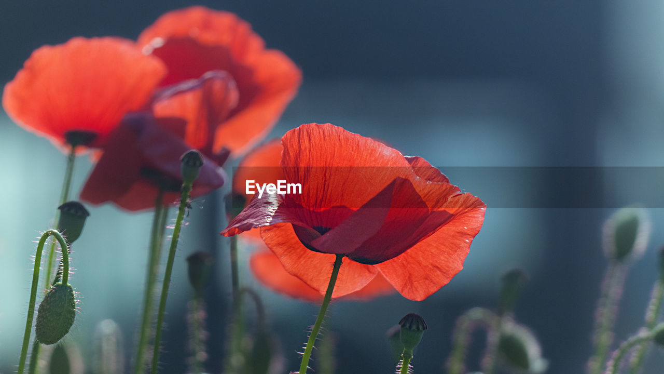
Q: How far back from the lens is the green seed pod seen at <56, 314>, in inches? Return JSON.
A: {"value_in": 10.7}
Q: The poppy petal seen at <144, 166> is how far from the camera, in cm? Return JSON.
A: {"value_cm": 36.3}
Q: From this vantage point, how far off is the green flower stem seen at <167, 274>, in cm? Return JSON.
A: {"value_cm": 28.4}
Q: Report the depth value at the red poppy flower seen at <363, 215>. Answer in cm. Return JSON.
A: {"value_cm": 26.6}
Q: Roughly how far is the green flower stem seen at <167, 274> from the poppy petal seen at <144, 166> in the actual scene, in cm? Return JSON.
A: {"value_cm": 8.9}
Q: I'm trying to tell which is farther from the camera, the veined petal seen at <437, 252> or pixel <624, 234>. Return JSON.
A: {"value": "pixel <624, 234>"}
